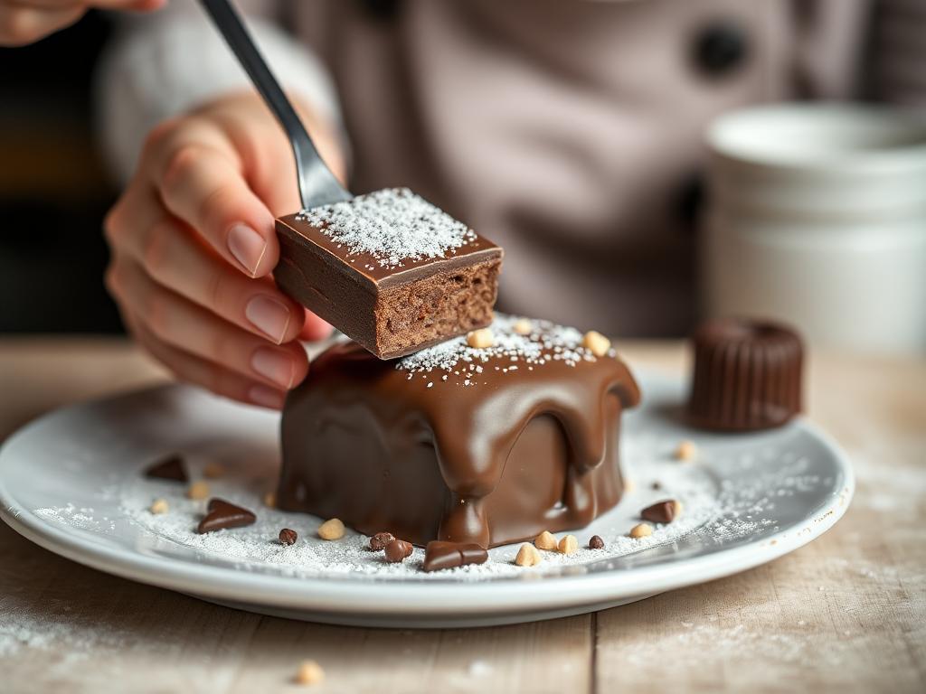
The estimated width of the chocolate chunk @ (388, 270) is forty-two millimetres.
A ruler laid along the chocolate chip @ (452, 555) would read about fifteen millimetres.
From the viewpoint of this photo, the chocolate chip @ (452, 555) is four hundred fourteen millimetres away.
